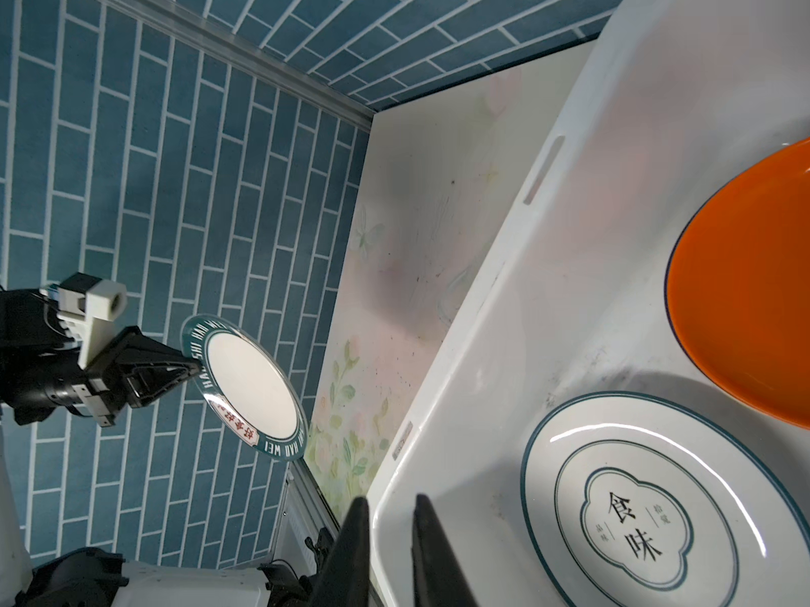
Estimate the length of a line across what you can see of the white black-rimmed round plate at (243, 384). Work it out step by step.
Physical span ≈ 17.7 cm
Opposite edges: (190, 317), (299, 457)
Span in the image = √((299 - 190)² + (457 - 317)²) = 177 px
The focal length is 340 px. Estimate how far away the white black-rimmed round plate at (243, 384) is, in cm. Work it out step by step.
Depth = focal length · physical span / span in the image = 340 · 17.7 / 177 = 34.0 cm
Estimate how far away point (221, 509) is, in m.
0.771
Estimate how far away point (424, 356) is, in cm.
48.3
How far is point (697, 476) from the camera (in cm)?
23.8
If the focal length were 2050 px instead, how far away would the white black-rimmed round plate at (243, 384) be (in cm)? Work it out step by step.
Depth = focal length · physical span / span in the image = 2050 · 17.7 / 177 = 205.0 cm
